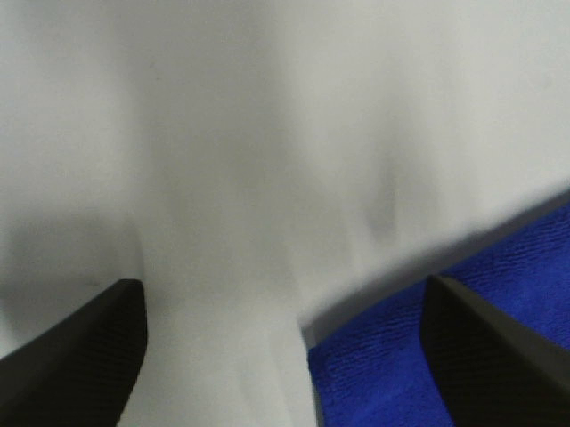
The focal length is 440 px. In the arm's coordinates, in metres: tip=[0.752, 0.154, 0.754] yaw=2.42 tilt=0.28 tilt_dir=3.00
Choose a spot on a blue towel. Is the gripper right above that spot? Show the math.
Blue towel: pixel (372, 380)
Where the gripper would land: (264, 275)
Error right in the image ~ 0.035 m
Error up in the image ~ -0.036 m
Image right, in the arm's axes = (cos(yaw), sin(yaw)) = (cos(2.42), sin(2.42)) = (-0.751, 0.661)
Image up, in the arm's axes = (-sin(yaw), cos(yaw)) = (-0.661, -0.751)
Move = error right * image right + error up * image up = 0.035 * (-0.751, 0.661) + (-0.036) * (-0.661, -0.751) = (-0.002, 0.050) m
New position = tip + move = (0.752, 0.154) + (-0.002, 0.050) = (0.750, 0.204) m
Distance to move = sqrt((-0.002)**2 + 0.050**2) = 0.050 m
Lined up (within 0.02 m)? 0.050 >= 0.02, so no
